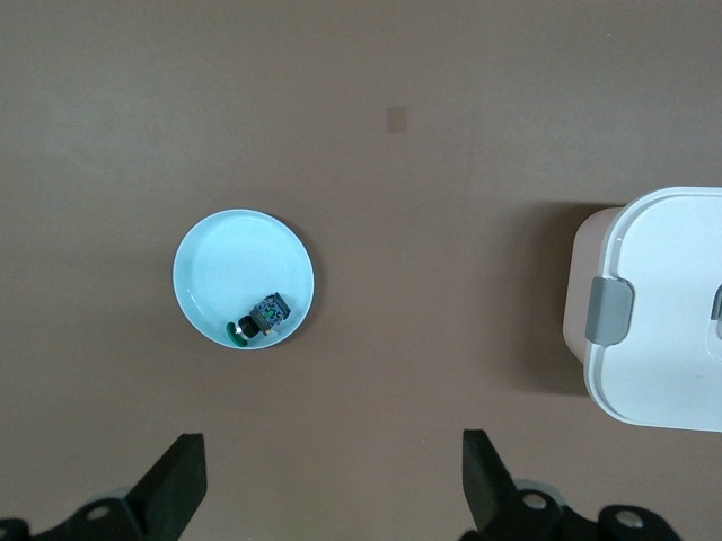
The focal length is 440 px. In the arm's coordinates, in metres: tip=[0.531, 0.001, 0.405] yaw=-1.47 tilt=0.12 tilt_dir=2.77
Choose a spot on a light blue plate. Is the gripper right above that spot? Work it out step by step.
Light blue plate: at (239, 256)
Where the gripper would land: (373, 262)
Gap right in the image: about -0.175 m
Gap up in the image: about 0.012 m
Image right, in the arm's axes = (cos(yaw), sin(yaw)) = (cos(-1.47), sin(-1.47)) = (0.101, -0.995)
Image up, in the arm's axes = (-sin(yaw), cos(yaw)) = (0.995, 0.101)
Move = gap right * image right + gap up * image up = -0.175 * (0.101, -0.995) + 0.012 * (0.995, 0.101) = (-0.006, 0.175) m
Target = tip + move = (0.531, 0.001) + (-0.006, 0.175) = (0.525, 0.176) m
Length of the move = sqrt((-0.006)^2 + 0.175^2) = 0.175 m
Lined up (within 0.02 m)? 0.175 >= 0.02, so no
